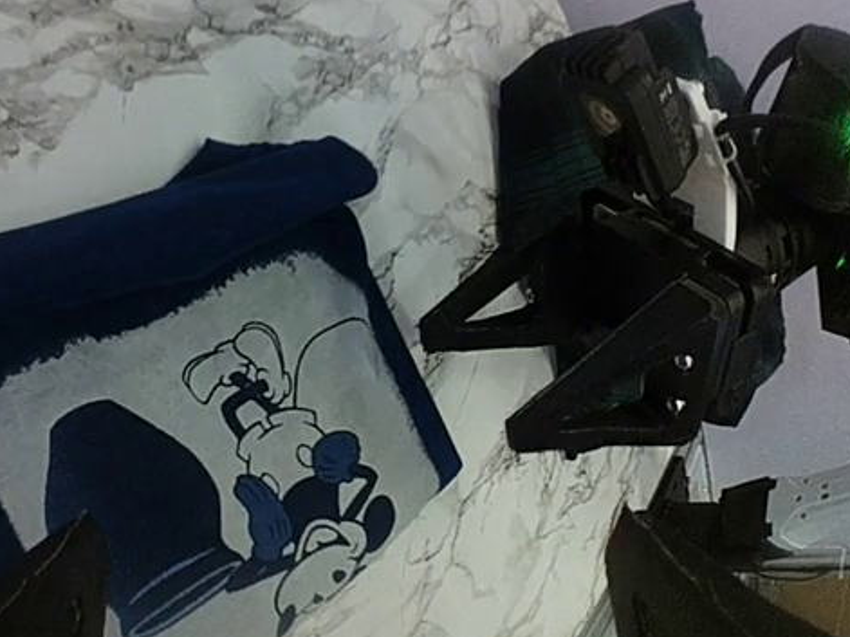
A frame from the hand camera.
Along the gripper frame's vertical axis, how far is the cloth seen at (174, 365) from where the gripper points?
down 1.5 in
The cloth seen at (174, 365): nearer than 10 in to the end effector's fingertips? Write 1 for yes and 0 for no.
1
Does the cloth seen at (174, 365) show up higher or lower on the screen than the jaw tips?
higher
